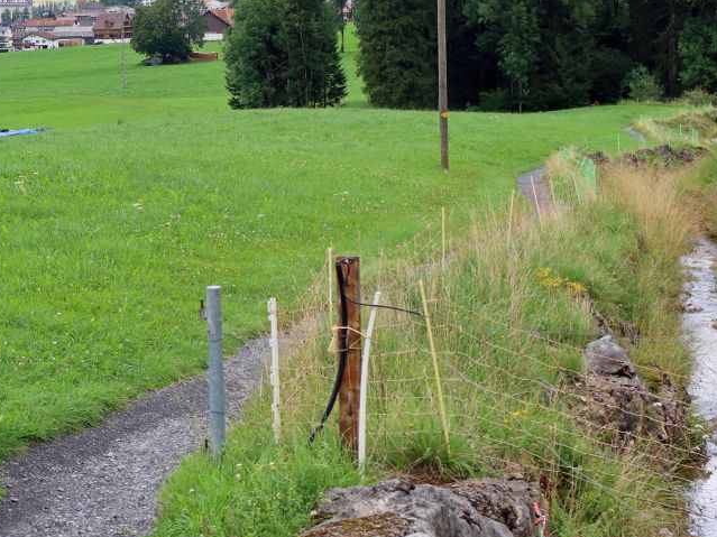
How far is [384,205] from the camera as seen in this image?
2170 cm

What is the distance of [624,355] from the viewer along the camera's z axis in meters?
10.6

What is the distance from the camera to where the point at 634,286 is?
48.9 ft

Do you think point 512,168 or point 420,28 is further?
point 420,28

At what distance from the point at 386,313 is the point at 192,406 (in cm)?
224

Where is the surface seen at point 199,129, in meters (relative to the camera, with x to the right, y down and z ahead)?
(-5.19, -4.55, 33.19)

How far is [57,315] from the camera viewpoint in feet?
38.9

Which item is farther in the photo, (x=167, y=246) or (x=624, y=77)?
(x=624, y=77)

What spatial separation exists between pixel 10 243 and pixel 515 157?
72.2 feet

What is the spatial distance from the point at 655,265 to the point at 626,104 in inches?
1929

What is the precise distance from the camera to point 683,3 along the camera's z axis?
66967mm

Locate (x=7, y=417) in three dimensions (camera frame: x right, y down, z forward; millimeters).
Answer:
(-2953, 1251, 8791)

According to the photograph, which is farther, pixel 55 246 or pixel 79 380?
pixel 55 246

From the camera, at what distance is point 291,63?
65.8 m

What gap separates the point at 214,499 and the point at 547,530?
7.29ft

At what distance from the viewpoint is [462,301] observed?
34.8 ft

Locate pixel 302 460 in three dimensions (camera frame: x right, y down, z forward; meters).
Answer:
(-0.36, 1.23, 6.61)

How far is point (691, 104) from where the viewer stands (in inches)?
2311

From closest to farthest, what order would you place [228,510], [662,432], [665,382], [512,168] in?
1. [228,510]
2. [662,432]
3. [665,382]
4. [512,168]

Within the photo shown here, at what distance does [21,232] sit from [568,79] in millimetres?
56122

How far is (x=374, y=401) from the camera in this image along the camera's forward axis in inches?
303

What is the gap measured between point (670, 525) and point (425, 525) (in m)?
3.51

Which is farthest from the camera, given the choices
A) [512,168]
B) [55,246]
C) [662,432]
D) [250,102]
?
[250,102]
